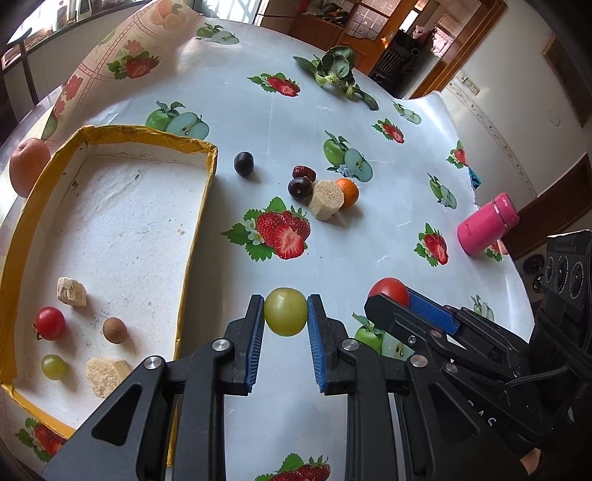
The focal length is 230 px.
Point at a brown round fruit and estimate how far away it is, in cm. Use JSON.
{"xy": [114, 328], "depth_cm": 12.9}
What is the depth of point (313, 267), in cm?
23.4
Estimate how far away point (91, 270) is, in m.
0.154
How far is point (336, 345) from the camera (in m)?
0.080
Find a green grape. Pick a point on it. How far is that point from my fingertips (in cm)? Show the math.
Where the fingertips would meet: at (284, 302), depth ~ 13.1 cm
Green grape: at (284, 308), depth ~ 11.2 cm
Ahead = object depth - fingertip depth = 11.2 - 13.1 = -1.9 cm
Right of the fingertips ~ 0.0 cm
Down from the fingertips ~ -0.2 cm
Total distance = sqrt(ahead**2 + right**2 + down**2) = sqrt((-1.9)**2 + 0.0**2 + (-0.2)**2) = 1.9 cm
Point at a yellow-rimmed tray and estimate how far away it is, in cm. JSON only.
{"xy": [111, 212], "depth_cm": 18.3}
